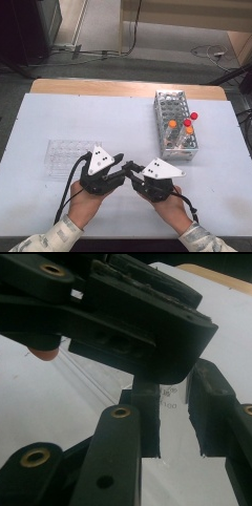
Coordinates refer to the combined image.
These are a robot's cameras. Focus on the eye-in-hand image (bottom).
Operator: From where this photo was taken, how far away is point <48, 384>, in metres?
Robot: 0.260
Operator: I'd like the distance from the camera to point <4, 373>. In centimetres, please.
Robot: 28.0
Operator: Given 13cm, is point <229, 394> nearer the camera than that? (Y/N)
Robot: Y
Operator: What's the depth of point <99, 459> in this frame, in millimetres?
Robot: 56
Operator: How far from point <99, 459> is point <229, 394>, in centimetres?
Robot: 4.6
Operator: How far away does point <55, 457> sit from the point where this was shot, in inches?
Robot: 2.3
